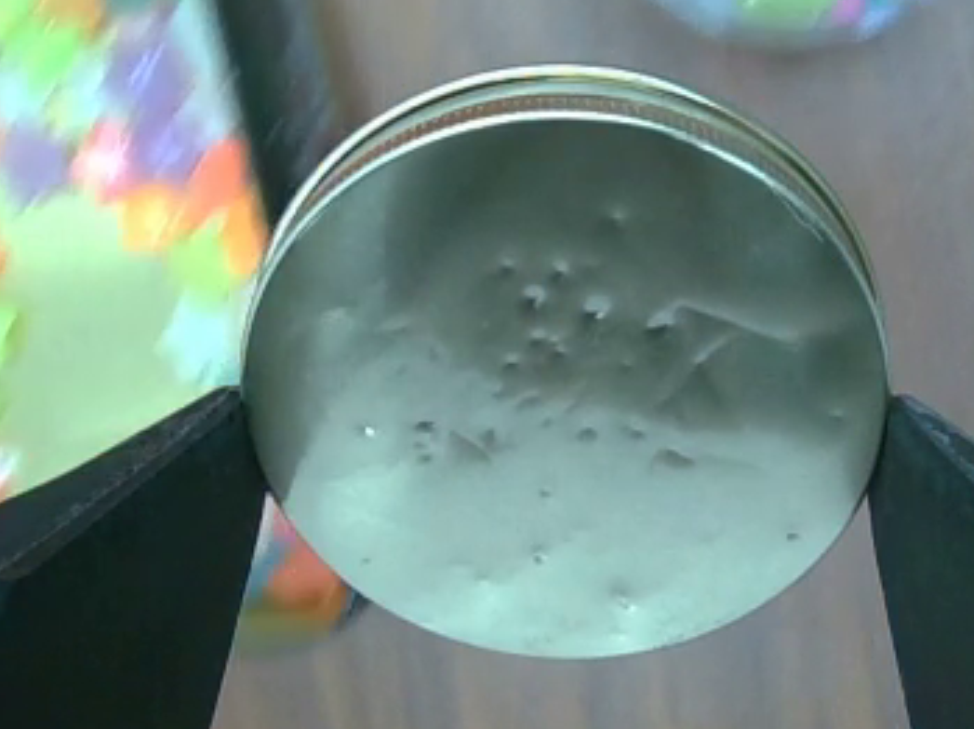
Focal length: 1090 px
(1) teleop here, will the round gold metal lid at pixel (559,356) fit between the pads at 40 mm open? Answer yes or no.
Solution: No
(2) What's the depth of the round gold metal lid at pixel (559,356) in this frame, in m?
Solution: 0.125 m
